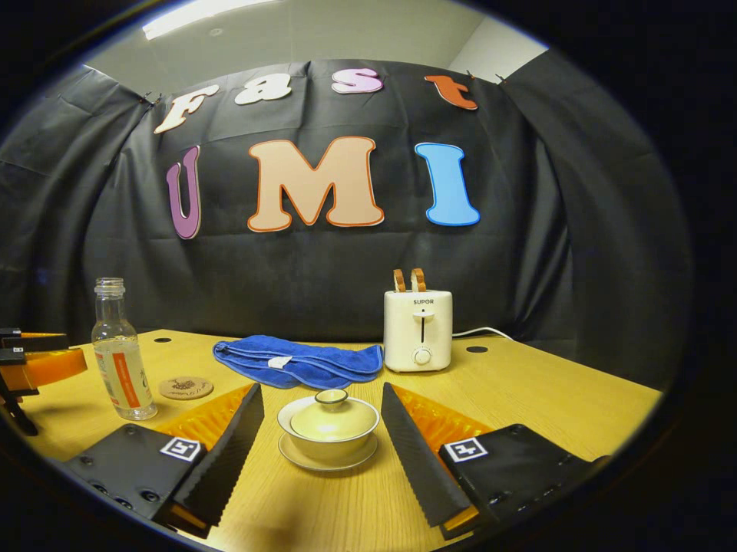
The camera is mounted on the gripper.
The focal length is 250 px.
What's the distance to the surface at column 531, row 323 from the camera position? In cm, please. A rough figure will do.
That's 67 cm.
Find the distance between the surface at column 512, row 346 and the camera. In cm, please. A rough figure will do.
Around 56 cm.
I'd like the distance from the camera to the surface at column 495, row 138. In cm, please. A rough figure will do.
Looks like 68 cm.
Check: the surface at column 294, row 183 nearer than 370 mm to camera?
nope
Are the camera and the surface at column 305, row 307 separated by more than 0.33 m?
yep
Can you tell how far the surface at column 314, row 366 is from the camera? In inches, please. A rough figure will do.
That's 16 in.
